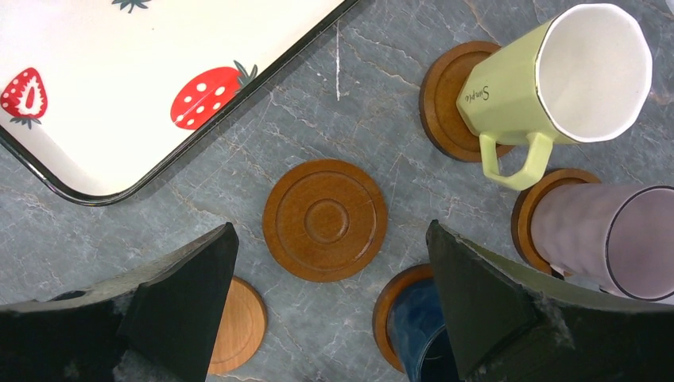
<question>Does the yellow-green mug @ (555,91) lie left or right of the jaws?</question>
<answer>Right.</answer>
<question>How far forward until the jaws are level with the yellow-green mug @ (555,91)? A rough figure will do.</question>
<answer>0.15m.</answer>
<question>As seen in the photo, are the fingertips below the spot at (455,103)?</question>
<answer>Yes.</answer>
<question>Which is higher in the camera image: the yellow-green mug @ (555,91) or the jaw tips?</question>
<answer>The yellow-green mug @ (555,91).</answer>
